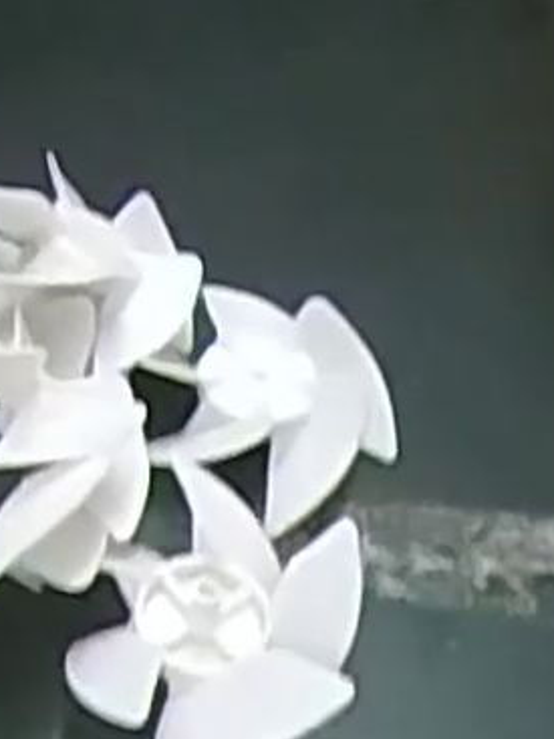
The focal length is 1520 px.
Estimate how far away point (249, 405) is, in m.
0.227
